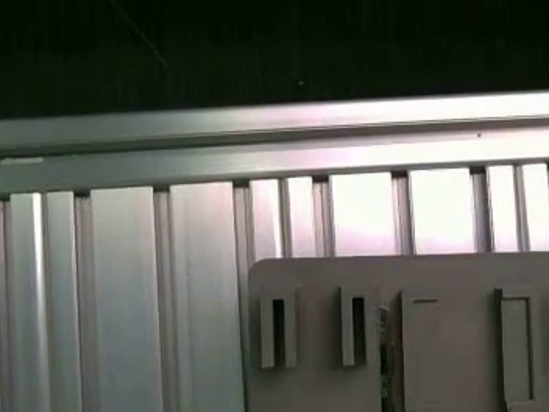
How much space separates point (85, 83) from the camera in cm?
119.6

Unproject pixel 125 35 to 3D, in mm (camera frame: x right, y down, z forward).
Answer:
(-270, -312, 1203)

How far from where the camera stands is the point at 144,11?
1.207m

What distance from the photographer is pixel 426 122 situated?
30.9 cm

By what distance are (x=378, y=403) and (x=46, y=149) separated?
207 mm

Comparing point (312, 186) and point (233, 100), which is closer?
point (312, 186)

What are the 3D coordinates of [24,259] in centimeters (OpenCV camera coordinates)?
(-12.2, 2.7, 31.9)

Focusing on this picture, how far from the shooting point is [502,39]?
1.141m

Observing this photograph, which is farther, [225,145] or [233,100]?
[233,100]

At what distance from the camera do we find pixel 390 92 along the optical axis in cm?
114.4

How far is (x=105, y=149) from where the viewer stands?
12.81 inches

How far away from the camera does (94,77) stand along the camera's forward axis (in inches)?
47.10

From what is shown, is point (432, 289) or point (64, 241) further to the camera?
point (64, 241)

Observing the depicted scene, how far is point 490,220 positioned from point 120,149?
0.189 metres

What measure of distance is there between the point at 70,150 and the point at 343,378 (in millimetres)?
177

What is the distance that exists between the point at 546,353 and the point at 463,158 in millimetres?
105

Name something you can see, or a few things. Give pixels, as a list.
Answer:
- ram [387,398]

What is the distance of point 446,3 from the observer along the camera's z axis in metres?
1.161
